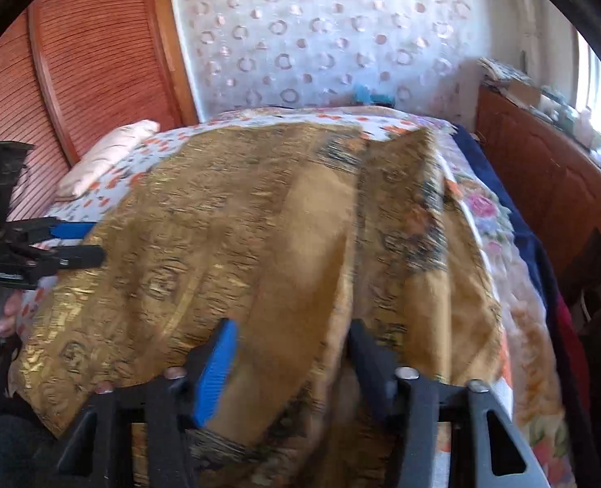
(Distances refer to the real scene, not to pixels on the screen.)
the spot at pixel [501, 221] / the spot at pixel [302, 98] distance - 1.859 meters
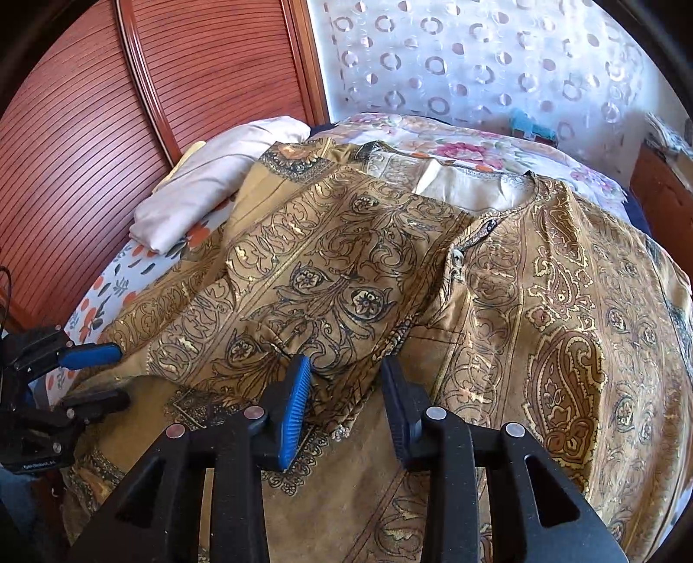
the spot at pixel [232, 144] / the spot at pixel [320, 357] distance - 0.297 meters
